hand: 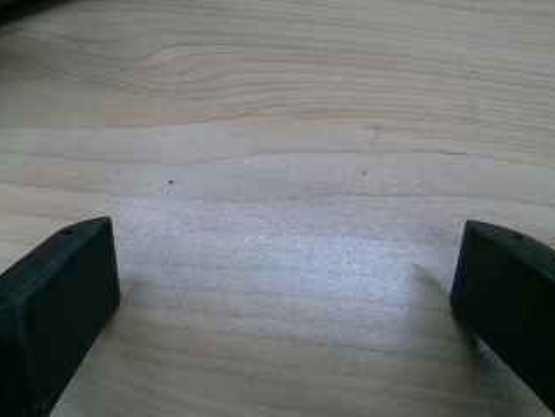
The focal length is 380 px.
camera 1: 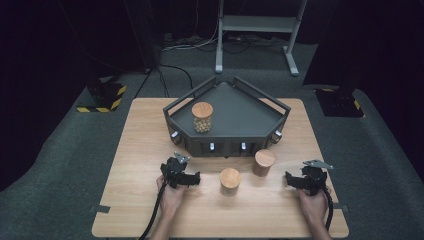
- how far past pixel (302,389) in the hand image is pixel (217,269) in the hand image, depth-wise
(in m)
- roughly 0.020m
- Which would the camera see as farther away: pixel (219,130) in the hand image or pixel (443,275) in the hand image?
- pixel (219,130) in the hand image
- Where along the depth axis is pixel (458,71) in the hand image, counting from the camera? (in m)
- roughly 0.181m
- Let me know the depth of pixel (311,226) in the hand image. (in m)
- roughly 0.145m
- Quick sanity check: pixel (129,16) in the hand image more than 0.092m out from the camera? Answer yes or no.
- yes
